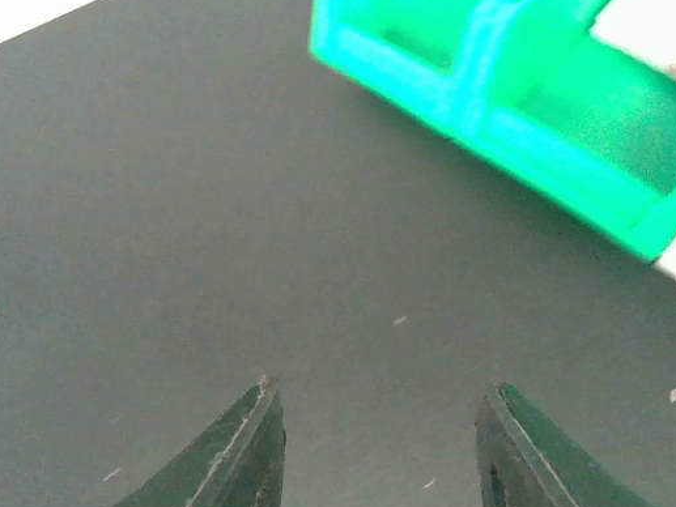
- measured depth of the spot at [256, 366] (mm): 311
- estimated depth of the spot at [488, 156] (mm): 268
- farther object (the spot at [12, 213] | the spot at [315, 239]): spot at [12, 213]
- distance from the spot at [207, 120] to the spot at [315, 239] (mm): 147
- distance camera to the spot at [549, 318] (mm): 259
